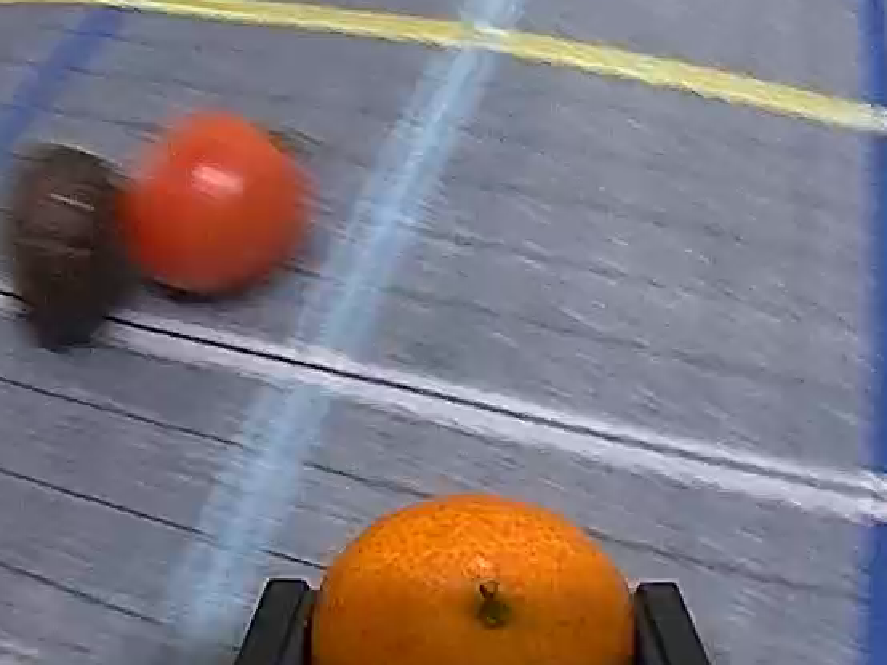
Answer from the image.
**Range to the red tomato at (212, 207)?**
About 16.9 centimetres.

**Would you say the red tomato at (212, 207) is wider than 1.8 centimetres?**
Yes.

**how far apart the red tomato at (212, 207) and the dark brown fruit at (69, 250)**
About 2.7 centimetres.

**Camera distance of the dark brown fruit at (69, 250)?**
About 16.1 centimetres.

